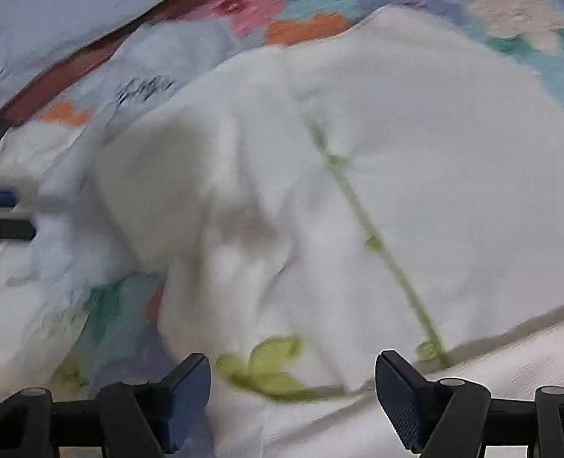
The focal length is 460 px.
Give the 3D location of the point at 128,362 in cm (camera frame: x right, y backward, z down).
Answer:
(-14.4, -40.8, 12.4)

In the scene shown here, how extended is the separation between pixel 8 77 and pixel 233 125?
36.2cm

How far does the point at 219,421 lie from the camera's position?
357 millimetres

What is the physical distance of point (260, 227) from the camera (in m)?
0.434

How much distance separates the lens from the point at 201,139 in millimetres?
464

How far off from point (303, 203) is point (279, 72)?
176mm

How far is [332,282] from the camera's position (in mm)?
397

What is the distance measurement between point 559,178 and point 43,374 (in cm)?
56.0

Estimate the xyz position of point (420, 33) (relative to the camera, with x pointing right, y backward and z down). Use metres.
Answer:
(0.174, -0.534, -0.249)

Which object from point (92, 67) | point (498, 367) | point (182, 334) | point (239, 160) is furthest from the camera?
point (92, 67)

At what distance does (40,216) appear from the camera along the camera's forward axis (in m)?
0.445

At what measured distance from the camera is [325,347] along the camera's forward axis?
371 mm

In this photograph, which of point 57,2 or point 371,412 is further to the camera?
point 57,2

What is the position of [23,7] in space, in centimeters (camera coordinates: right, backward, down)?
(-38.0, -55.1, -33.2)

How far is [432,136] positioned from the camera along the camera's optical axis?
46.1 centimetres

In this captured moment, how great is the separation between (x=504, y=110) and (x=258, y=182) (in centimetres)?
27.9

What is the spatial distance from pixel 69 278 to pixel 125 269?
0.205ft

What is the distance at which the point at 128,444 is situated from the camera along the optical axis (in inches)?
2.79

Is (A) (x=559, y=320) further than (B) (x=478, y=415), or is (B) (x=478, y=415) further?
(A) (x=559, y=320)

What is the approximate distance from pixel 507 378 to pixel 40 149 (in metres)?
0.561

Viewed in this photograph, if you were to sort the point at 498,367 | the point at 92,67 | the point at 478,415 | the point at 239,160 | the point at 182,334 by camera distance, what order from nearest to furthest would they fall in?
the point at 478,415, the point at 498,367, the point at 182,334, the point at 239,160, the point at 92,67

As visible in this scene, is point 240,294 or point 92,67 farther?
point 92,67

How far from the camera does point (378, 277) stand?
394 millimetres
